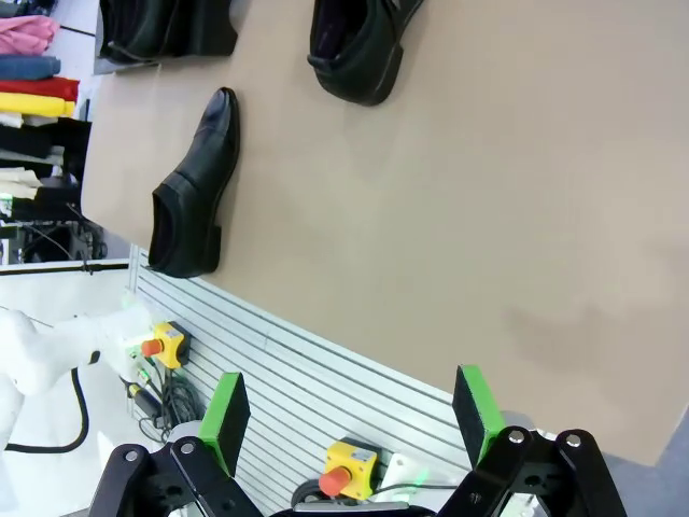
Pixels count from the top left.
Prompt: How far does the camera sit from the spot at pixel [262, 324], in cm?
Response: ~69.9 cm.

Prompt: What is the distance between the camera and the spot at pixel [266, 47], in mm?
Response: ~485 mm.

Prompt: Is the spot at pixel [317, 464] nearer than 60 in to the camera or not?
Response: Yes.

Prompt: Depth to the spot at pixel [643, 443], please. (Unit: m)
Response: ~0.276 m.

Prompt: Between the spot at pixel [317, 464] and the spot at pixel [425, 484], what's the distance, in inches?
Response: ~8.6 in.

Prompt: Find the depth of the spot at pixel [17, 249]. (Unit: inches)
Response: ~92.7 in.

